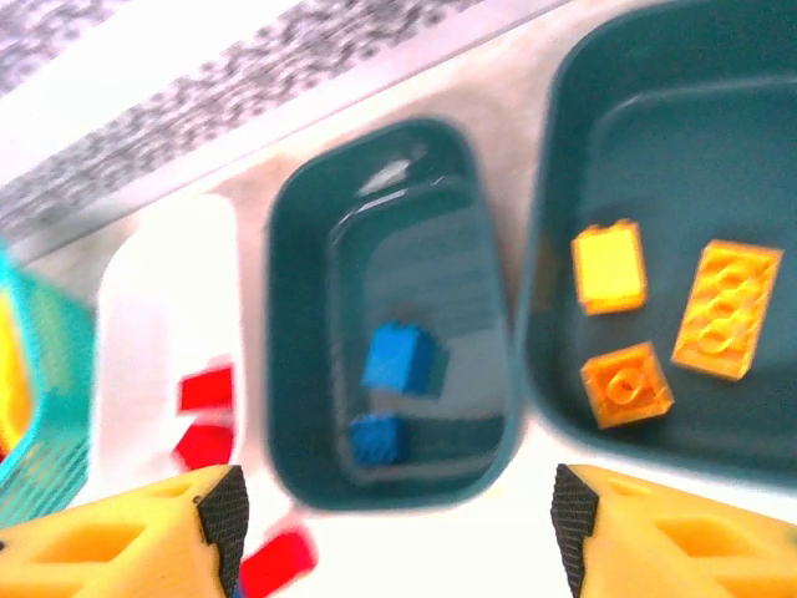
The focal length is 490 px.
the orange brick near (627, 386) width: 3.7 centimetres
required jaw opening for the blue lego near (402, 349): 4.3 centimetres
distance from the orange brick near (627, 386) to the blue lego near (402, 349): 13.4 centimetres
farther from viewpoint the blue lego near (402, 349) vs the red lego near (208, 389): the red lego
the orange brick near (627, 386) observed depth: 24.6 centimetres
